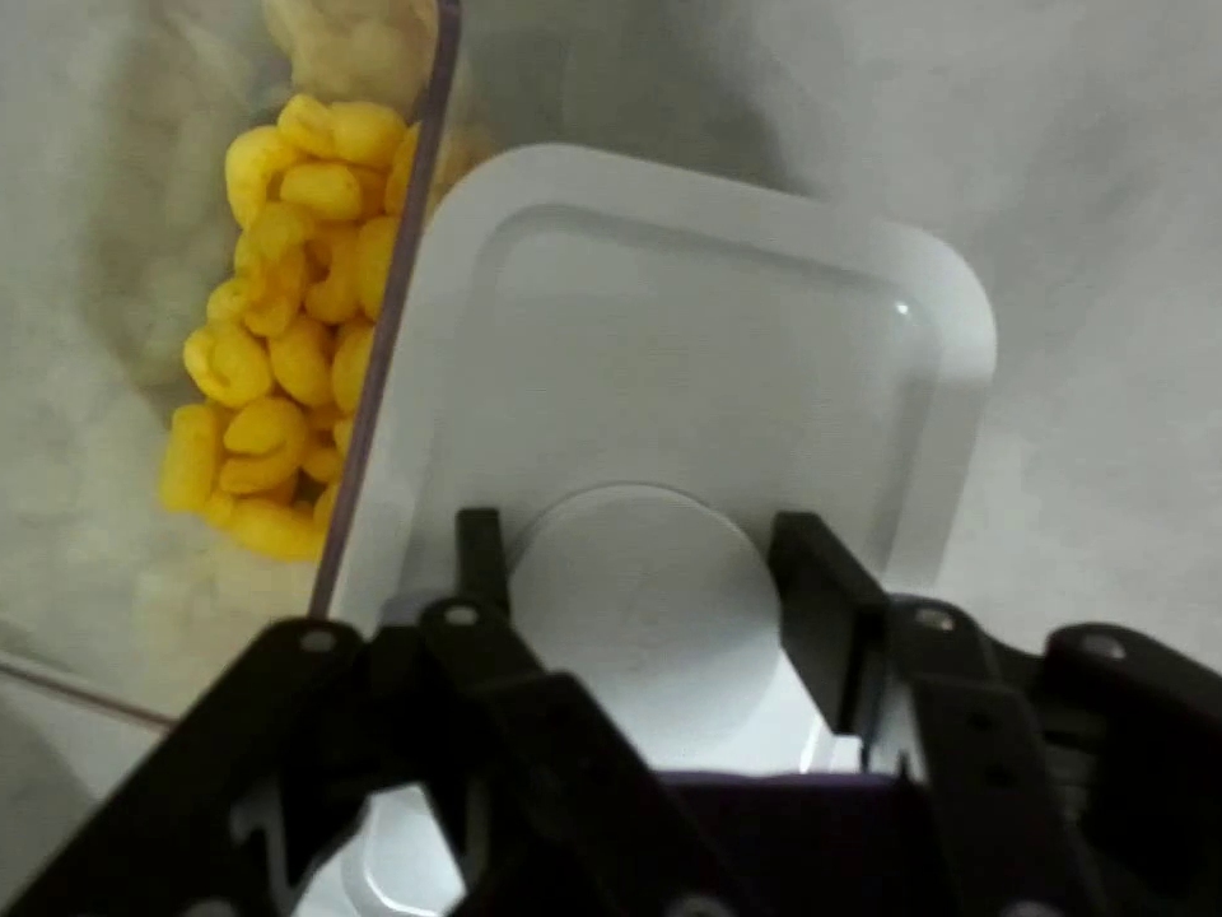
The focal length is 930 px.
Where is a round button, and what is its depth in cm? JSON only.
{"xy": [647, 599], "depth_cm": 16.5}
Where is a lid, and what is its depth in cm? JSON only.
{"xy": [677, 331], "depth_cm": 17.2}
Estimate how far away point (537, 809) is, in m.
0.085
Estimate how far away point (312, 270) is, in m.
0.301
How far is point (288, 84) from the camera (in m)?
0.327
